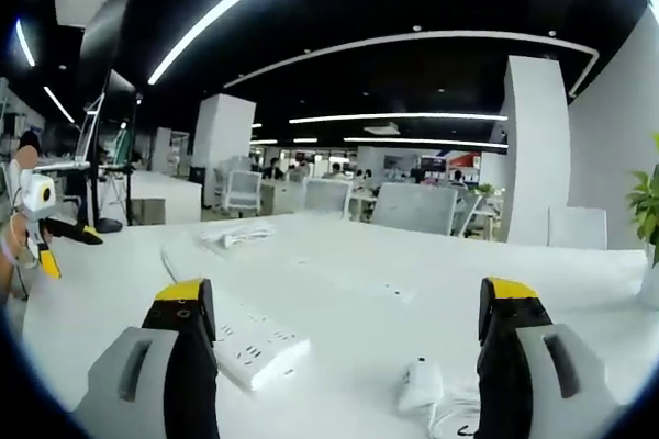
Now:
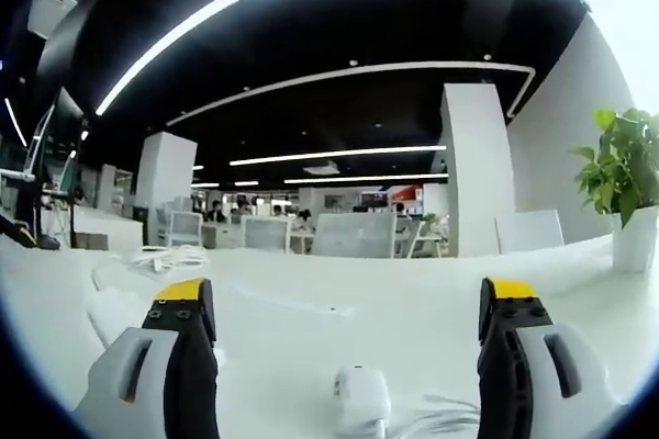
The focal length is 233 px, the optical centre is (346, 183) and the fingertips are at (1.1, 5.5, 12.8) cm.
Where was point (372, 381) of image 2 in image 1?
[432, 373]
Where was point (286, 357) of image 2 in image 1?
[356, 342]
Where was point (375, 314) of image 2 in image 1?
[432, 302]
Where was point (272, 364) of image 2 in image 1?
[345, 349]
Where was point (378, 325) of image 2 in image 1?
[435, 314]
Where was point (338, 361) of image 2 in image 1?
[401, 349]
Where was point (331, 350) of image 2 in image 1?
[393, 336]
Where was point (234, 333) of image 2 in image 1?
[302, 312]
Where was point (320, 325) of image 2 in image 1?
[384, 310]
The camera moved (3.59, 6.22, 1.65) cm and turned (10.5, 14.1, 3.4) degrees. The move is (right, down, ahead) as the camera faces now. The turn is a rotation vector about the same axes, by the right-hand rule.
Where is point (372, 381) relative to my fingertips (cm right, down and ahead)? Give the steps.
Match in image 1: (432, 373)
Lens distortion: too large to triangulate
Depth by eye ≈ 11.2 cm
Right of the camera ≈ 1.8 cm
Down from the camera ≈ 13.3 cm
Offset = (right, down, depth) − fingertips = (1.8, 13.3, 11.2) − (1.1, 5.5, 12.8) = (0.7, 7.8, -1.6) cm
Would the fingertips close on that exact spot? no
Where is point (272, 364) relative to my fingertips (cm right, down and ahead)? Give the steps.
Match in image 1: (345, 349)
Lens distortion: too large to triangulate
Depth by eye ≈ 17.0 cm
Right of the camera ≈ -7.3 cm
Down from the camera ≈ 18.1 cm
Offset = (right, down, depth) − fingertips = (-7.3, 18.1, 17.0) − (1.1, 5.5, 12.8) = (-8.4, 12.6, 4.2) cm
Would the fingertips close on that exact spot? no
